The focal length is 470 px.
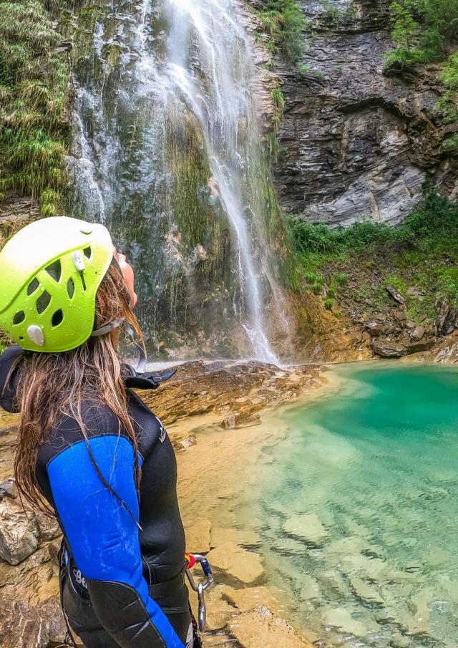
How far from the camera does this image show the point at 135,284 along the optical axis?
8.98 meters

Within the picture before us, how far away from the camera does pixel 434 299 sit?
1243cm

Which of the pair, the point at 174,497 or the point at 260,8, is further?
the point at 260,8

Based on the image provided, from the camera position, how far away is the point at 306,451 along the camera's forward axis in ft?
15.9

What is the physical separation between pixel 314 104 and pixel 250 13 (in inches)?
129

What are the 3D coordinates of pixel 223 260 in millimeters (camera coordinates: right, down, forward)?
(-116, -1372, 10094)

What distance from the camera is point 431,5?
14172mm

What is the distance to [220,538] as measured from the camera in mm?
3229

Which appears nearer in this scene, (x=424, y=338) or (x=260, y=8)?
(x=424, y=338)

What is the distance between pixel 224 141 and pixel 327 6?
28.1 feet

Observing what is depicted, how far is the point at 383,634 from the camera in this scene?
2.28 m

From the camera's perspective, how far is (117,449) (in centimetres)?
101

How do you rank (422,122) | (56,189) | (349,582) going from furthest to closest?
1. (422,122)
2. (56,189)
3. (349,582)

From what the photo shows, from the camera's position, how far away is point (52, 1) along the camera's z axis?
11508 millimetres

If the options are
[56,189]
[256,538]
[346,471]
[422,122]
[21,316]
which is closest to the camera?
[21,316]

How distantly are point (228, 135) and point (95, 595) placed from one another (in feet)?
38.4

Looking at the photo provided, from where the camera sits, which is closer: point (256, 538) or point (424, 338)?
point (256, 538)

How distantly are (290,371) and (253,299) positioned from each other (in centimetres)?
257

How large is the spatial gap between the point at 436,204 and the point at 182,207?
9.17 meters

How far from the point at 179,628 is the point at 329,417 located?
512 centimetres

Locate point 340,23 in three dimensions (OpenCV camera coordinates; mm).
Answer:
(3745, -10116, 15773)

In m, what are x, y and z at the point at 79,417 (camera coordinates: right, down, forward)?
(-0.33, 0.20, 1.02)

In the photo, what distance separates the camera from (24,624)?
224 cm
